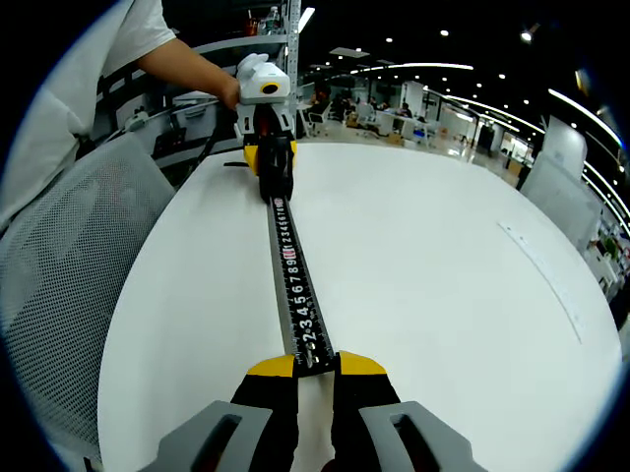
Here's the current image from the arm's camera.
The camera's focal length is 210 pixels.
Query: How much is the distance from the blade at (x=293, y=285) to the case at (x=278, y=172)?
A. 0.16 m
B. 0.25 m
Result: A
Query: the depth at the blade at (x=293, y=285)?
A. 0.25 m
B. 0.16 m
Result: B
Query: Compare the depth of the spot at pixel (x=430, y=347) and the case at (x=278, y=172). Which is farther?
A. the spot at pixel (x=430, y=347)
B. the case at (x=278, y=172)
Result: B
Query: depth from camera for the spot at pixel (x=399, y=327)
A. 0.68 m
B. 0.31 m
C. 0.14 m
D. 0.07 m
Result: C
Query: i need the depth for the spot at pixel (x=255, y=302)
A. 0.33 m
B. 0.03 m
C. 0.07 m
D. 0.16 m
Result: D
